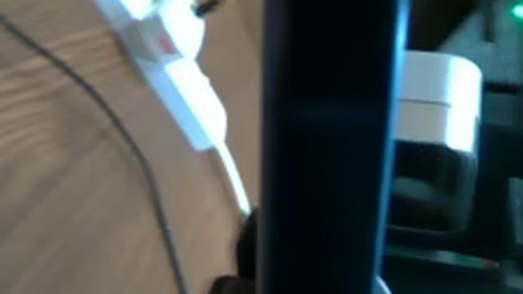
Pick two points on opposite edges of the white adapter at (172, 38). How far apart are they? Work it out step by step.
Real span ≈ 6.7 cm
Edges: (137, 62), (202, 19)
Apparent span = √((202 − 137)² + (62 − 19)²) = 78 px
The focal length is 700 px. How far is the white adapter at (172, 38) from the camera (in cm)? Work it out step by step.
Depth = focal length × real span / apparent span = 700 × 6.7 / 78 = 60.1 cm
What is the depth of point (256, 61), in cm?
98.0
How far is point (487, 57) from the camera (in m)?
0.22
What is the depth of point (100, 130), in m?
0.52
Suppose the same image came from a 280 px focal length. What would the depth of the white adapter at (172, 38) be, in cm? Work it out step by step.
Depth = focal length × real span / apparent span = 280 × 6.7 / 78 = 24.1 cm
